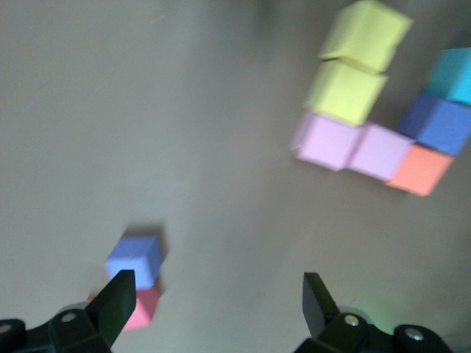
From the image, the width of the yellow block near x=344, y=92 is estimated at 2.4 inches.
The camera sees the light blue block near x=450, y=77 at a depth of 13.9 inches.
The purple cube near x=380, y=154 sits 14.6 inches from the camera.
